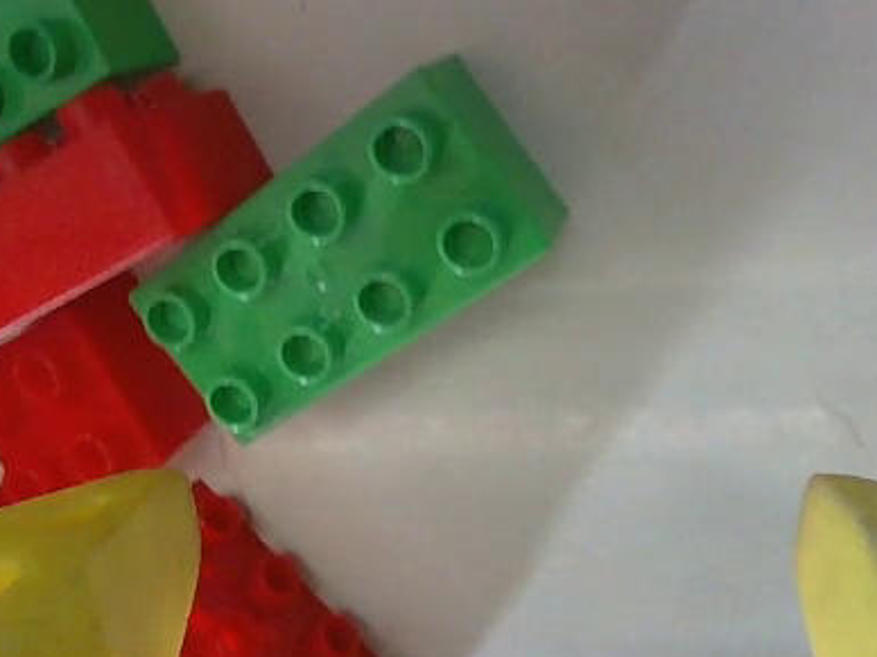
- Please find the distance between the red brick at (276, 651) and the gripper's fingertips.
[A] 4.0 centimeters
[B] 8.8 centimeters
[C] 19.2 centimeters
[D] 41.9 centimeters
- [B] 8.8 centimeters
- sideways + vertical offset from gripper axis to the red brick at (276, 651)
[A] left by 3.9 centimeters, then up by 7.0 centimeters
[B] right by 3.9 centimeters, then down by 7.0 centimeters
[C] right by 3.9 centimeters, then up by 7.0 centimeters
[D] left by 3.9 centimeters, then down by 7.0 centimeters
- [D] left by 3.9 centimeters, then down by 7.0 centimeters
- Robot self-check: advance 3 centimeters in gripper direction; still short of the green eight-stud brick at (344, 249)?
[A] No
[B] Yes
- [B] Yes
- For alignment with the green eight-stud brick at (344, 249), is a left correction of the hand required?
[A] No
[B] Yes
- [B] Yes
